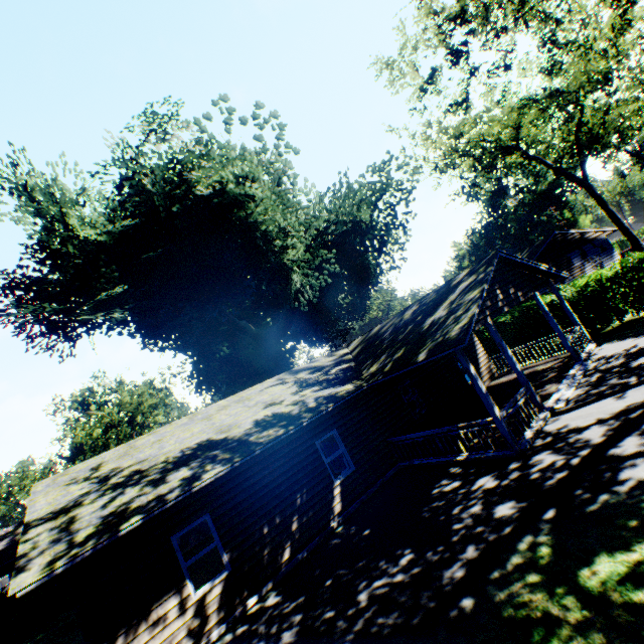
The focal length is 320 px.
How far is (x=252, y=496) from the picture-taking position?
972cm

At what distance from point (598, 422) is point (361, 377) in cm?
731

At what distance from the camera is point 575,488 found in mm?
6789

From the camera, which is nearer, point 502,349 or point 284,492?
point 284,492

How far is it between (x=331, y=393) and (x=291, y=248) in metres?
9.93

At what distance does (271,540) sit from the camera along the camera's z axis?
948cm

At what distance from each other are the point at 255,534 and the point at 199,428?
4.53 metres

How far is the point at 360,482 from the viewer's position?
38.5 feet

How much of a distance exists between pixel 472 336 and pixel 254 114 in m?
21.3

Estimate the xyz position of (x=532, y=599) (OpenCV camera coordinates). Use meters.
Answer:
(3.23, 4.25, 4.93)

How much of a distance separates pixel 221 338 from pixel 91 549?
18150 mm

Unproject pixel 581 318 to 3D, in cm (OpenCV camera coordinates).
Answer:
(1436, -20, 1784)

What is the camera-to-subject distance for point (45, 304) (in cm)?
1525

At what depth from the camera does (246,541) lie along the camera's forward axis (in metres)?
9.16

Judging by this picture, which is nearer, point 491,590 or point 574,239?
point 491,590

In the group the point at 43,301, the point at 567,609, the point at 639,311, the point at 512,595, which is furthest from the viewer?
the point at 43,301

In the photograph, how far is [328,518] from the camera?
417 inches

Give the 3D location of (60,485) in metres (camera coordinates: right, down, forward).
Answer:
(-8.38, 5.25, 10.34)

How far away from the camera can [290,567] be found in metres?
9.36

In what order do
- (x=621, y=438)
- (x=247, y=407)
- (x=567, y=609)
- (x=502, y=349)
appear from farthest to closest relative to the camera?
(x=247, y=407) > (x=502, y=349) > (x=621, y=438) > (x=567, y=609)

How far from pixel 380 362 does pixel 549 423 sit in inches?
227

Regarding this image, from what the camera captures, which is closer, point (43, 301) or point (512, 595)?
point (512, 595)

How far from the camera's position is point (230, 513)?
9.25 meters
